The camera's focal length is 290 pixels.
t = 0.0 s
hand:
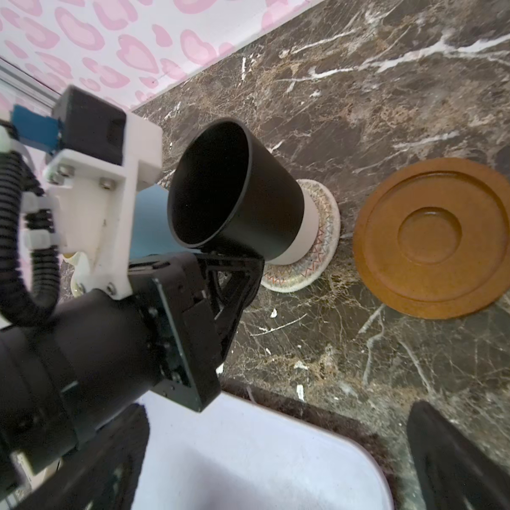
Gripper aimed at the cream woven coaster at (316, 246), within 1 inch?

No

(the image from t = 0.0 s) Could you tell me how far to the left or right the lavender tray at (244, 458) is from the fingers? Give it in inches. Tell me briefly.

Something like 1.0 inches to the left.

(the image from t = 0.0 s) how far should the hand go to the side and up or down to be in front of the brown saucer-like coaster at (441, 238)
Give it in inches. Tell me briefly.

4.6 inches to the right and 0.3 inches up.

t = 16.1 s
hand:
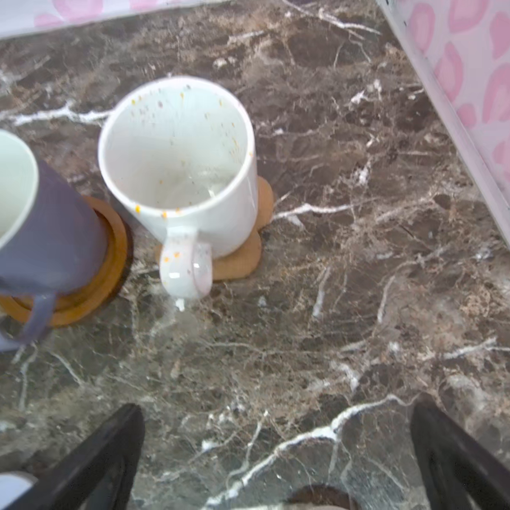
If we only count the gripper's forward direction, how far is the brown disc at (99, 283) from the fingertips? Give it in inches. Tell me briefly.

5.4 inches from the fingertips.

